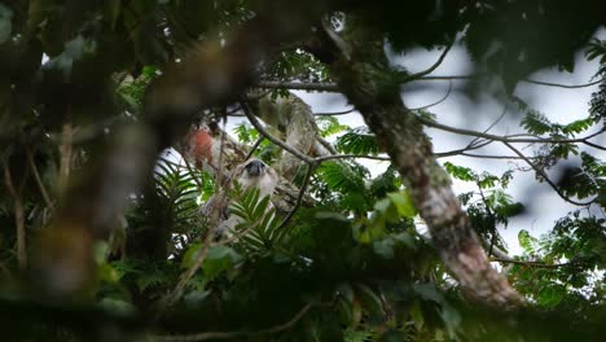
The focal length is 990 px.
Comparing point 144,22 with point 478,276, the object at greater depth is point 144,22.
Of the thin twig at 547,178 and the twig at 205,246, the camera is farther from the thin twig.
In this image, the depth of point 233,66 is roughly 2.11 metres.
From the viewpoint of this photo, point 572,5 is 2.38 metres away.
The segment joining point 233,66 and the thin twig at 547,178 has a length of 1.86 metres.
